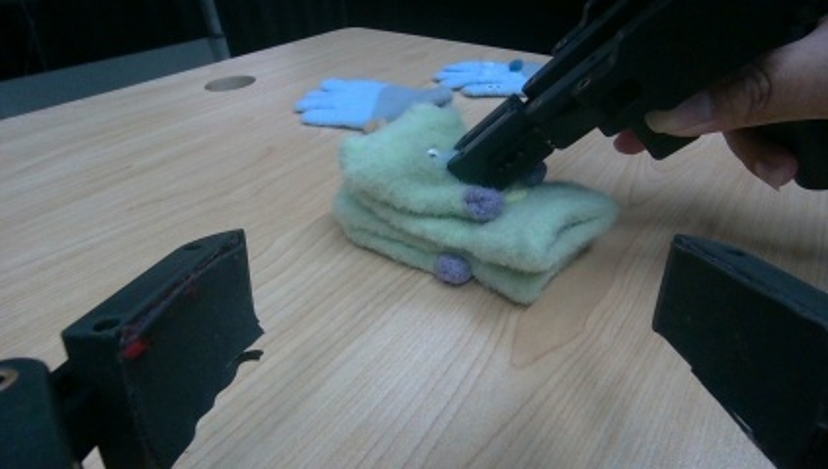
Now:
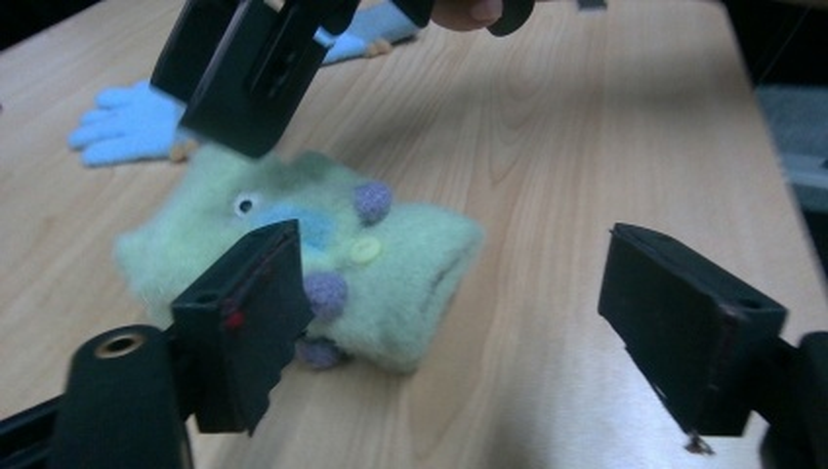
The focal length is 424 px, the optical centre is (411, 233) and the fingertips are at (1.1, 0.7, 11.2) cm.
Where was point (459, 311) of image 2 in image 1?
[574, 281]
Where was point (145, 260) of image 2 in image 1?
[364, 154]
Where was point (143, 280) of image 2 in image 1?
[359, 167]
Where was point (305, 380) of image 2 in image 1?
[434, 288]
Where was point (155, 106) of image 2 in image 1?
[361, 94]
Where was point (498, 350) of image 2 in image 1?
[605, 318]
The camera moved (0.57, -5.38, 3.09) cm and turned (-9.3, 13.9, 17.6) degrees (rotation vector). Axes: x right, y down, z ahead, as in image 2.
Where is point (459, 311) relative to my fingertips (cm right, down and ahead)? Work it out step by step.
Match in image 1: (574, 281)
Lens distortion: small
Without the rotation = (574, 281) rotated by (9.3, -13.9, -17.6) degrees = (462, 179)
Disparity in y = 179 − 311 = -132 px
Pixels from centre = 179 − 233 = -54 px
Depth = (focal length × move down − pixels from centre × move ahead) ÷ disparity = (424 × (-5.38) − (-54) × 3.09) ÷ (-132) = (-2281.12 − (-166.86)) ÷ (-132) = -2114.26 ÷ (-132) = 16.0 cm
Right of the camera = (x − centre x) × depth ÷ focal length = (459 − 411) × 16.0 ÷ 424 = 1.8 cm
Down from the camera = (y − centre y) × depth ÷ focal length = (311 − 233) × 16.0 ÷ 424 = 2.9 cm
Offset = (right, down, depth) − fingertips = (1.8, 2.9, 16.0) − (1.1, 0.7, 11.2) = (0.7, 2.2, 4.8) cm
Between the fingers? no
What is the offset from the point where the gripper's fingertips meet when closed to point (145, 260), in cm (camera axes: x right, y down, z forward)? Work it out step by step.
Match in image 1: (364, 154)
Lens distortion: small
Without the rotation = (364, 154) rotated by (9.3, -13.9, -17.6) degrees = (215, 110)
Disparity in y = 110 − 260 = -150 px
Pixels from centre = 110 − 233 = -123 px
Depth = (focal length × move down − pixels from centre × move ahead) ÷ disparity = (424 × (-5.38) − (-123) × 3.09) ÷ (-150) = (-2281.12 − (-380.07)) ÷ (-150) = -1901.05 ÷ (-150) = 12.7 cm
Right of the camera = (x − centre x) × depth ÷ focal length = (145 − 411) × 12.7 ÷ 424 = -8.0 cm
Down from the camera = (y − centre y) × depth ÷ focal length = (260 − 233) × 12.7 ÷ 424 = 0.8 cm
Offset = (right, down, depth) − fingertips = (-8.0, 0.8, 12.7) − (1.1, 0.7, 11.2) = (-9.1, 0.1, 1.5) cm
Between the fingers? no
